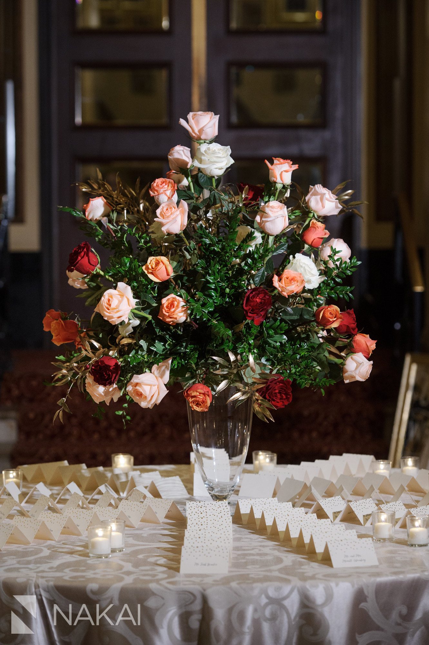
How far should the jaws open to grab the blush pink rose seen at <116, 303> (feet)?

0.3 feet

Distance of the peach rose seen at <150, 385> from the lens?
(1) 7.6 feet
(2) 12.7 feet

(1)

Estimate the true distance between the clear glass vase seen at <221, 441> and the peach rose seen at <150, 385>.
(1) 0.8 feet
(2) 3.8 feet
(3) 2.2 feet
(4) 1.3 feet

(1)

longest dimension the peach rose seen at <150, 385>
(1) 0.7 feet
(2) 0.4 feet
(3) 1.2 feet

(2)

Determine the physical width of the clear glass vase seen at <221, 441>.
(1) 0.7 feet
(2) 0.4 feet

(2)

